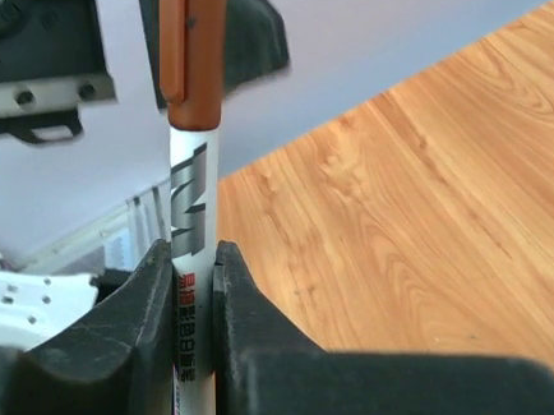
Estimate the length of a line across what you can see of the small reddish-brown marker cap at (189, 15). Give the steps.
Physical span ≈ 1.2 cm
Endpoints: (160, 15), (225, 17)
Apparent span = √((225 - 160)² + (17 - 15)²) = 65 px
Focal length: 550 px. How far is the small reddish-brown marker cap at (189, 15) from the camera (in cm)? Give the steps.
Depth = focal length · physical span / apparent span = 550 · 1.2 / 65 = 10.2 cm
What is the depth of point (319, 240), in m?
0.56
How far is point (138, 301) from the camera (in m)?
0.10
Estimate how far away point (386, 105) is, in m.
0.65
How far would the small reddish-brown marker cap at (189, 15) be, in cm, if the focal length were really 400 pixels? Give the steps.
Depth = focal length · physical span / apparent span = 400 · 1.2 / 65 = 7.4 cm
